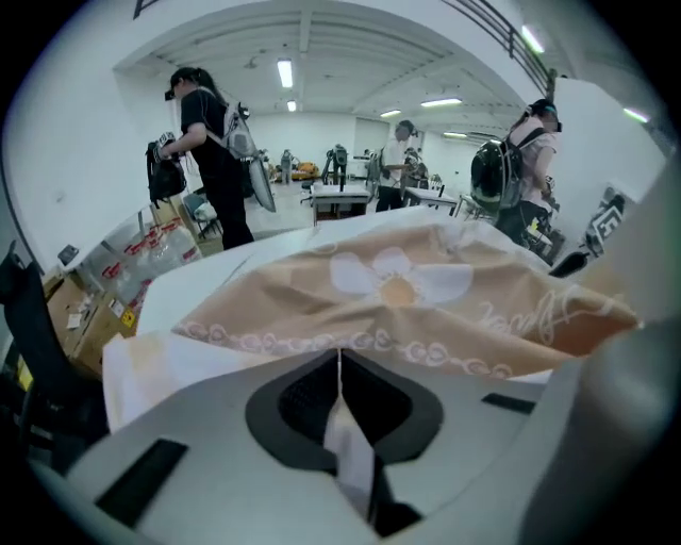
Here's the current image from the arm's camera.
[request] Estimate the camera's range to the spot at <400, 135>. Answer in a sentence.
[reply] It's 154.9cm away.
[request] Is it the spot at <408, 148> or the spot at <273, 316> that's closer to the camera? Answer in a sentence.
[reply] The spot at <273, 316> sits closer.
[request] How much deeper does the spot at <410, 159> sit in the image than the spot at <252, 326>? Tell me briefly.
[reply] Looks like 149.8cm.
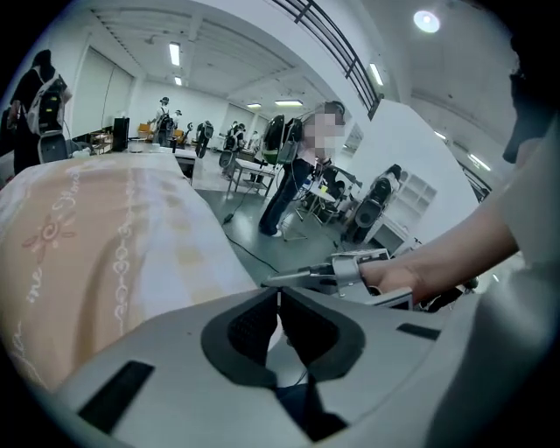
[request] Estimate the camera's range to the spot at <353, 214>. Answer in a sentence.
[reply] It's 284.6cm away.
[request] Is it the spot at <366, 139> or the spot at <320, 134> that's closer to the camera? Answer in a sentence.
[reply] The spot at <320, 134> sits closer.
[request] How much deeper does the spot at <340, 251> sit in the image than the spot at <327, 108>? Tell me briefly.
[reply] Looks like 105.4cm.
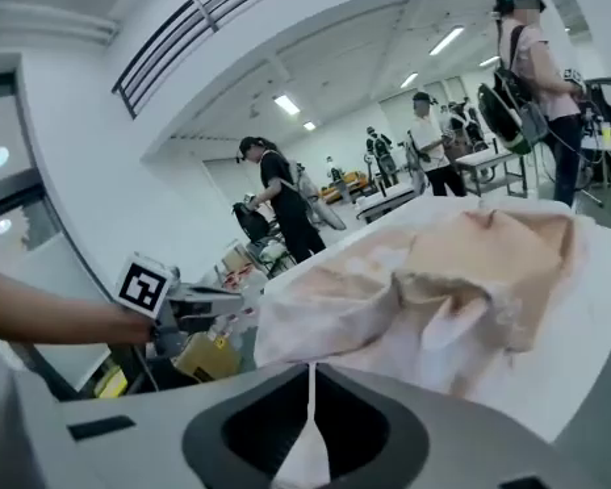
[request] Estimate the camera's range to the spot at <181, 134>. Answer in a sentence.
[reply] It's 280.7cm away.
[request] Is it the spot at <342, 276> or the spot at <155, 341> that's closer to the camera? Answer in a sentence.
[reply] The spot at <155, 341> sits closer.
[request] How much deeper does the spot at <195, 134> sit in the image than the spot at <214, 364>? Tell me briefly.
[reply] Looks like 176.2cm.
